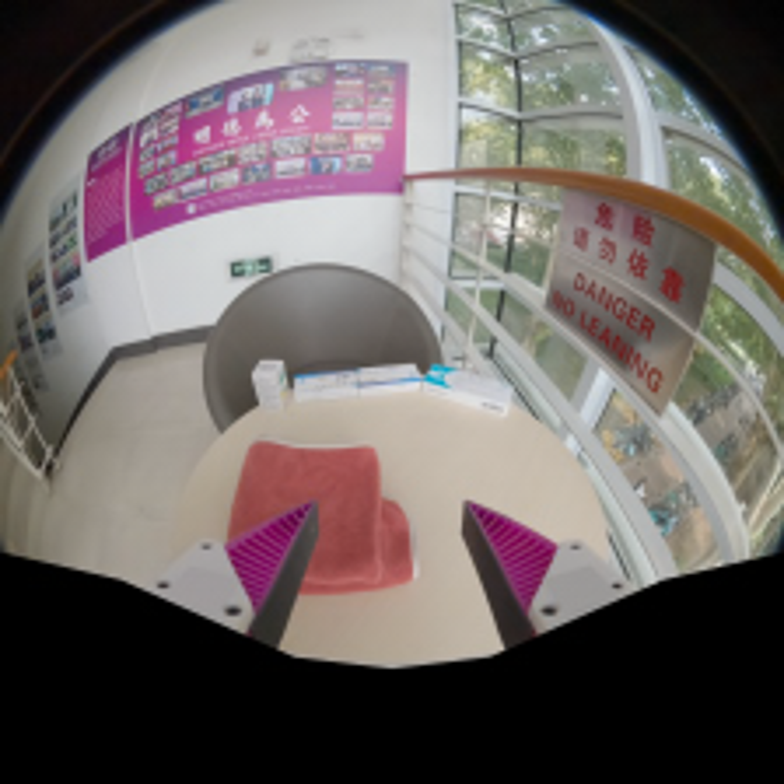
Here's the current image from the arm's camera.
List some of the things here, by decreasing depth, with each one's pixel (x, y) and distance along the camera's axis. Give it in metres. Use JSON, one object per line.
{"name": "green exit sign", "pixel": [250, 267], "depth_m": 1.984}
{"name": "gray chair", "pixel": [316, 320], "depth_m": 1.078}
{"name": "small white box", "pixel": [390, 379], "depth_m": 0.536}
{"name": "small white box", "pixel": [334, 383], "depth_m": 0.526}
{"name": "small white box", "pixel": [467, 386], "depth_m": 0.522}
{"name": "small white box", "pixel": [271, 376], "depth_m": 0.453}
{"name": "red towel", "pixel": [362, 537], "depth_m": 0.274}

